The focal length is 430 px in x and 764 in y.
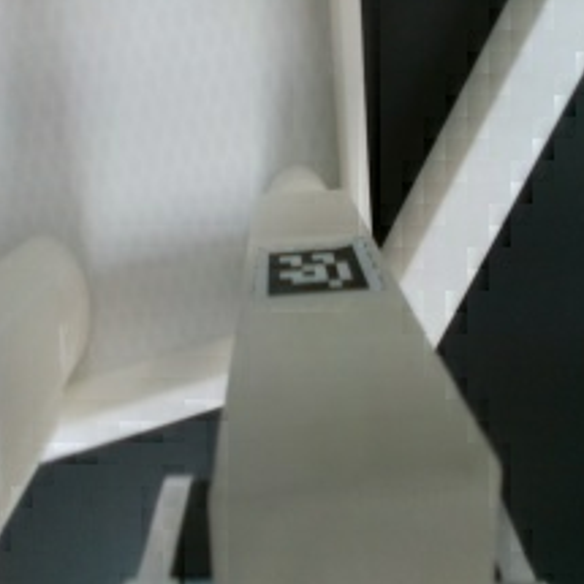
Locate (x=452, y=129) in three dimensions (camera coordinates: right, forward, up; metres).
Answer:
(0.064, 0.169, 0.036)

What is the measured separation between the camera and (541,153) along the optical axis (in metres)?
0.183

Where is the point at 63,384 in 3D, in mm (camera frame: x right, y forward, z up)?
(-93, 177, -21)

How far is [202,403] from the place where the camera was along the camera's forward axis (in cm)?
17.5

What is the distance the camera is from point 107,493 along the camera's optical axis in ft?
0.637

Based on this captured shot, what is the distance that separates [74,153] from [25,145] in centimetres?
1.8

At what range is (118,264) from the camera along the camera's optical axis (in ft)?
0.587

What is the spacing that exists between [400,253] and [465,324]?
4.8 centimetres

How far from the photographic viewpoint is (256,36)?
16.7cm

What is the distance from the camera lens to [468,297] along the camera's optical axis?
0.190 m

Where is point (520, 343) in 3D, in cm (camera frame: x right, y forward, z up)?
(10.4, 19.5, -1.3)

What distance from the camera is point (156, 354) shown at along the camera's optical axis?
0.608ft

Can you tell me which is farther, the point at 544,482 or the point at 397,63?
the point at 544,482

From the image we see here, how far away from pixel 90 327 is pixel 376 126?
0.422ft

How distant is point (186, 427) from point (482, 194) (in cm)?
13.3

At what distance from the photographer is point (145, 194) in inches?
6.88

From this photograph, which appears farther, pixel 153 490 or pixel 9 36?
pixel 153 490

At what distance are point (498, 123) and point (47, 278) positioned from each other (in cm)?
16.9

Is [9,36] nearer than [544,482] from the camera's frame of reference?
Yes

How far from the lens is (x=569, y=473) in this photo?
0.206 m

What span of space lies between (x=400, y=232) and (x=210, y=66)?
0.084 metres
